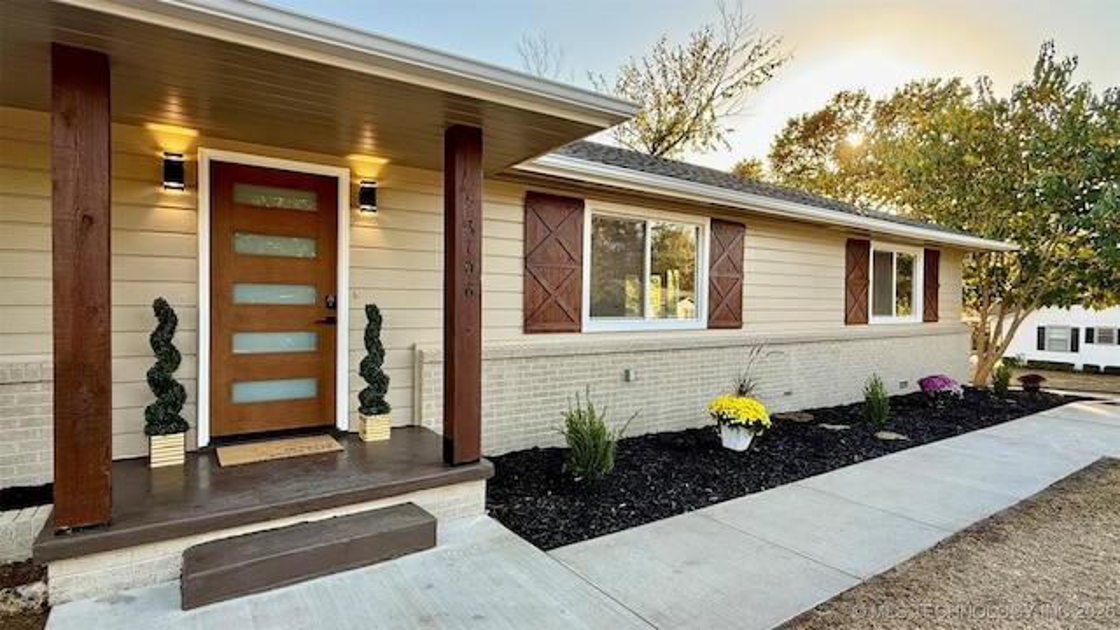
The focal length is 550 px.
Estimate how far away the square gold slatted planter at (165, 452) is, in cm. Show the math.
Opposite edges: (148, 450), (185, 450)
True span ≈ 23.3 cm
Span in the image = 185 - 148 = 37 px
Depth = focal length * true span / span in the image = 550 * 23.3 / 37 = 346.4 cm
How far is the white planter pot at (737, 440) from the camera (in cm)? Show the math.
Opposite edges: (718, 436), (755, 436)
True span ≈ 36.0 cm
Span in the image = 755 - 718 = 37 px
Depth = focal length * true span / span in the image = 550 * 36.0 / 37 = 535.1 cm
